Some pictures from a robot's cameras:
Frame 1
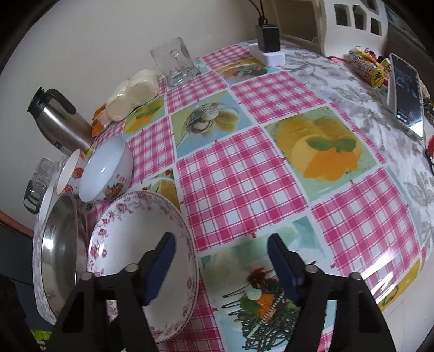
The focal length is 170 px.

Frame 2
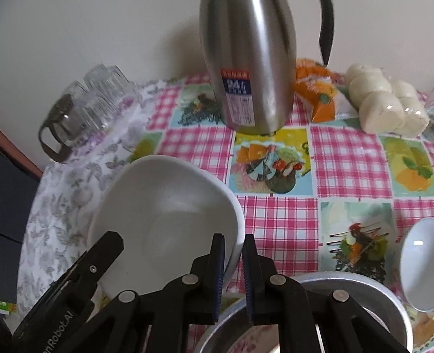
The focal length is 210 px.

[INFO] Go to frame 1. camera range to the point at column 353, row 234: 12 centimetres
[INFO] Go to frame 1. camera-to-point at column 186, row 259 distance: 15 centimetres
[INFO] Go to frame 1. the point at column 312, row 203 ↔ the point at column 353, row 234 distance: 6 centimetres
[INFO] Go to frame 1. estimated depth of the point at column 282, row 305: 12 centimetres
